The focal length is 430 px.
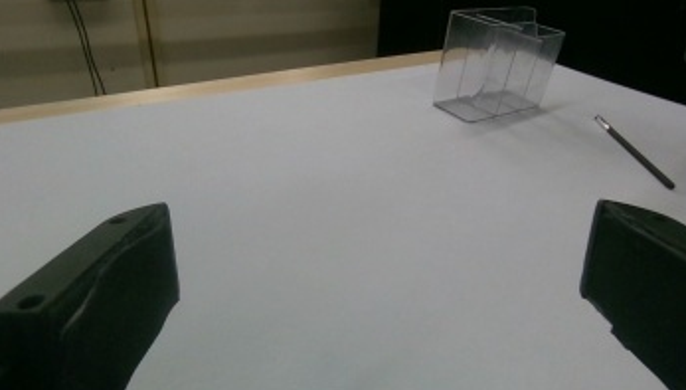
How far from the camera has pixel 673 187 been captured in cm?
36.8

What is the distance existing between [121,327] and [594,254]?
0.09 m

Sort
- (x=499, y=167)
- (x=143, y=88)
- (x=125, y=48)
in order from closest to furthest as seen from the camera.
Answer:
(x=499, y=167), (x=125, y=48), (x=143, y=88)

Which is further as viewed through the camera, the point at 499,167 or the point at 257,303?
the point at 499,167

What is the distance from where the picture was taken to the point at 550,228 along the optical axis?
30.6 cm

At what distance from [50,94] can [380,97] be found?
1221 millimetres

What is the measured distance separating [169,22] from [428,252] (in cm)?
141.1

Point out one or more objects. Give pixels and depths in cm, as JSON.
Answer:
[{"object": "box", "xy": [497, 62], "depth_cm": 41.9}]

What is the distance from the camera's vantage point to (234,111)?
0.42 m

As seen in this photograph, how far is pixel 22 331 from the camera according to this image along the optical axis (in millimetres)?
55

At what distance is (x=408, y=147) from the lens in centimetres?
38.9

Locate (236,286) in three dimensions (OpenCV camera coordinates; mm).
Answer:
(-59, 50, 235)

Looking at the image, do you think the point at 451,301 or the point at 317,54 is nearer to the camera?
the point at 451,301

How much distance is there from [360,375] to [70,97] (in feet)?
4.73

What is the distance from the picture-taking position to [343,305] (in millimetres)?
231

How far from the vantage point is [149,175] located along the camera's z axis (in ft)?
1.03

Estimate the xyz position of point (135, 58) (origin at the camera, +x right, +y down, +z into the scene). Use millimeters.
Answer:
(-675, -444, 1374)

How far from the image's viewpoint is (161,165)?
0.33 m
